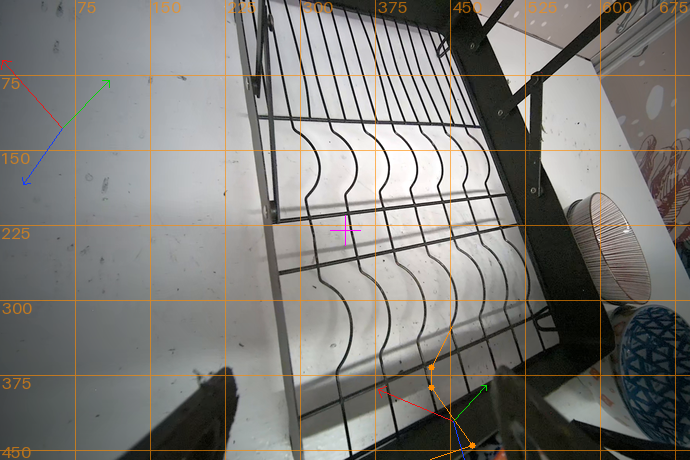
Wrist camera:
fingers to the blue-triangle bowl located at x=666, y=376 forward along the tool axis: 4.7 in
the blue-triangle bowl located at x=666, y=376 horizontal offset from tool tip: right by 12.9 in
